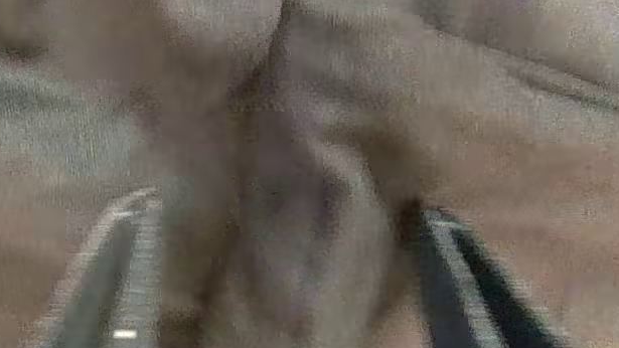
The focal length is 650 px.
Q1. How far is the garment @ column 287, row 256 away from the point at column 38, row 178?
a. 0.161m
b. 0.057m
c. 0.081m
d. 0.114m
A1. b

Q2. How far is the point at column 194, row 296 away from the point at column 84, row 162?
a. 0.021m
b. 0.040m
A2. b

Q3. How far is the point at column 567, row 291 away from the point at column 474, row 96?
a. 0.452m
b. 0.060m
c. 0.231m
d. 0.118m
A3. b

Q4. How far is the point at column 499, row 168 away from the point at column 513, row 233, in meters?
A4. 0.019m

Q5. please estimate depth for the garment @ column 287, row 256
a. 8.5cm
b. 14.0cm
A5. b

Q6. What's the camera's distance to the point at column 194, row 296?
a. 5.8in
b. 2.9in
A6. a

